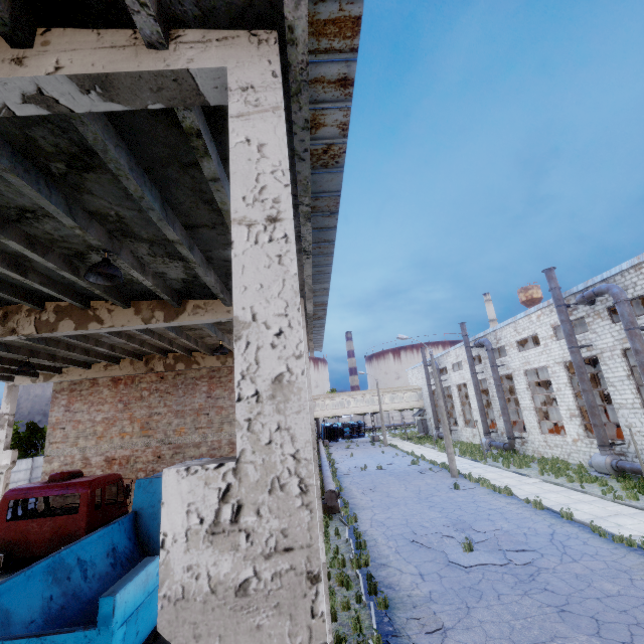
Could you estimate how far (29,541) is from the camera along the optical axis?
32.8 ft

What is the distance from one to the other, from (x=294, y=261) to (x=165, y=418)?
15337 mm

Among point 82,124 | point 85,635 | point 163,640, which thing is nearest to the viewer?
point 82,124

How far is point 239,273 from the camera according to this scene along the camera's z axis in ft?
6.35

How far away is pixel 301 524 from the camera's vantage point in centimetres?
158

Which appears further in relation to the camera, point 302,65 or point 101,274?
point 101,274

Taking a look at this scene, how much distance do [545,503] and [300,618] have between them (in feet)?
61.5

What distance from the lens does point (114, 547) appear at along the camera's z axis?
7.79 meters

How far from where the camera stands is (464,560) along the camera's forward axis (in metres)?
10.4

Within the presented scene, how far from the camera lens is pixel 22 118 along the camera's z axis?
3258 mm

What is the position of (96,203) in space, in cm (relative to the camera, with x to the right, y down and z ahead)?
(-321, -168, 457)

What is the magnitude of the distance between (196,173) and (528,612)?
38.2ft

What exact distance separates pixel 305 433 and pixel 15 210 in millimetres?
5740

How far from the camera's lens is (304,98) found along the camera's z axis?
2.81 m

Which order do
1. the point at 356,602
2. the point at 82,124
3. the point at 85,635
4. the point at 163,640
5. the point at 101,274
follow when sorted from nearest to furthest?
the point at 82,124, the point at 85,635, the point at 101,274, the point at 163,640, the point at 356,602

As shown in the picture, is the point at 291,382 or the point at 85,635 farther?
the point at 85,635

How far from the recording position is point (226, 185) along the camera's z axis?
4078mm

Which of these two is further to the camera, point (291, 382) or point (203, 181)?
point (203, 181)

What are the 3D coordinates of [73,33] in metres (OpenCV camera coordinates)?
(-1.88, -2.19, 2.45)

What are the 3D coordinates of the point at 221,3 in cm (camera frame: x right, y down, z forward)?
(-74, -236, 239)

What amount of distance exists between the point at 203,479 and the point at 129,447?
15813 millimetres

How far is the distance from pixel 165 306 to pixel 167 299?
2.31 feet

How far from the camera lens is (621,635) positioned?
6770 millimetres
